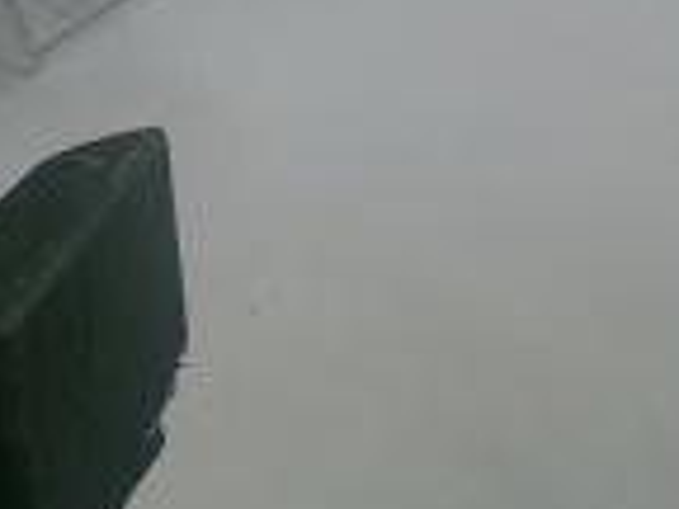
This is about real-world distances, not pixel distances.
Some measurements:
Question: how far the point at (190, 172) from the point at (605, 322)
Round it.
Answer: 11cm

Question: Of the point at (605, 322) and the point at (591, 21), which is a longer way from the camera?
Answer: the point at (591, 21)

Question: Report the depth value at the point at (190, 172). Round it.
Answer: 25cm

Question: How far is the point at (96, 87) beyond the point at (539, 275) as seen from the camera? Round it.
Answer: 7cm

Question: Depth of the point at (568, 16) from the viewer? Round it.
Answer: 28cm

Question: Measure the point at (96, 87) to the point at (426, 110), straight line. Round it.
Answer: 9cm

